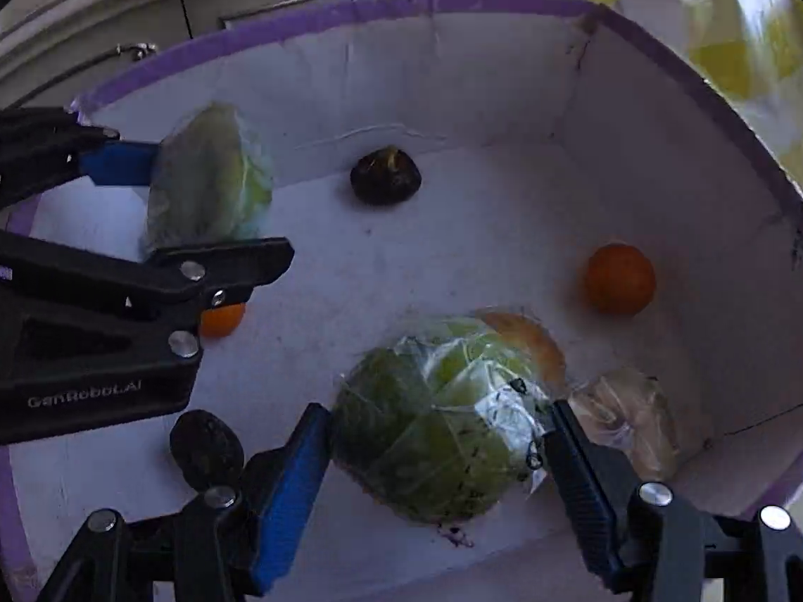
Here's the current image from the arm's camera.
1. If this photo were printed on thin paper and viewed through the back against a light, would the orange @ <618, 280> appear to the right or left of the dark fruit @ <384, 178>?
Left.
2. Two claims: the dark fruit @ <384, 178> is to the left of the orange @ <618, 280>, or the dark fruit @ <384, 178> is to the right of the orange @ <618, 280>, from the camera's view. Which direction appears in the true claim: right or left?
Left.
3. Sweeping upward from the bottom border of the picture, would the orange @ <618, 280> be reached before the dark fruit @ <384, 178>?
Yes.
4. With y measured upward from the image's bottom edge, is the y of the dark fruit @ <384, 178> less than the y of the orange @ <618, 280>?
No.
